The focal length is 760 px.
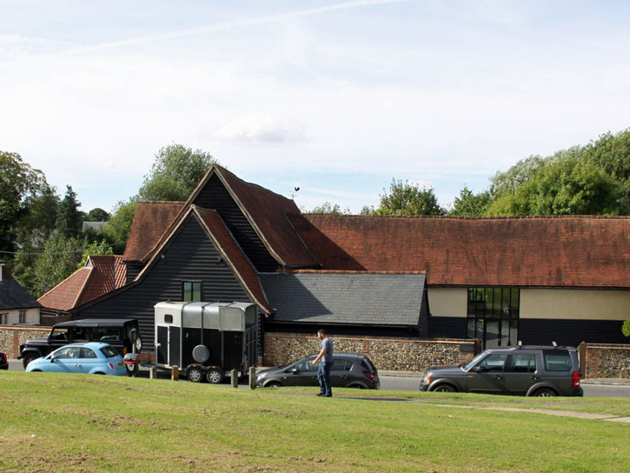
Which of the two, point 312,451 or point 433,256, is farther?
point 433,256

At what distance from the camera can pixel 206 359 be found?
25198mm

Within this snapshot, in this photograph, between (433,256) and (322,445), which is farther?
(433,256)

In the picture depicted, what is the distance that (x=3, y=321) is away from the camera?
137 ft

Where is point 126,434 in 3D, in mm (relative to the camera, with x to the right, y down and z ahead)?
(-2728, 2866, 10751)

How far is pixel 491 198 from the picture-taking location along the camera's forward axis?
236 feet

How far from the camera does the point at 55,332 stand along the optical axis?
27.9 metres

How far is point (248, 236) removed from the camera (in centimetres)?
3521

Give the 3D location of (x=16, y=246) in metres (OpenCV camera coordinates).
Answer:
(-29.19, 0.98, 71.60)

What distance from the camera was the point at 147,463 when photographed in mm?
9198

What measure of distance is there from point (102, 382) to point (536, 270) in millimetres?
27017

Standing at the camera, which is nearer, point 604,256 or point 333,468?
point 333,468

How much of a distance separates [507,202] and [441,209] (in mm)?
14843

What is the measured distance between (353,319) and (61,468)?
2225 cm

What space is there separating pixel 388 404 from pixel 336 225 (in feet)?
87.0

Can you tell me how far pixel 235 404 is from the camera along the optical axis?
46.8 ft

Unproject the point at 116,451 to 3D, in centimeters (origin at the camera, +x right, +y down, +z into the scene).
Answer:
(-258, 281, 966)

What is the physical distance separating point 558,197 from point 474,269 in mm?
18345

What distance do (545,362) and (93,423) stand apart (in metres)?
13.3

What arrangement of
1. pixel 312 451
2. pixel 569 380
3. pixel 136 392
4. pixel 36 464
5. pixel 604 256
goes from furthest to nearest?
pixel 604 256 > pixel 569 380 > pixel 136 392 > pixel 312 451 > pixel 36 464

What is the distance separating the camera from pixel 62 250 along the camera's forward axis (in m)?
61.7

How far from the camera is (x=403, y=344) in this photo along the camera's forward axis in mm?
28725

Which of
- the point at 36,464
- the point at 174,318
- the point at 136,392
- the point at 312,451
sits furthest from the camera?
the point at 174,318
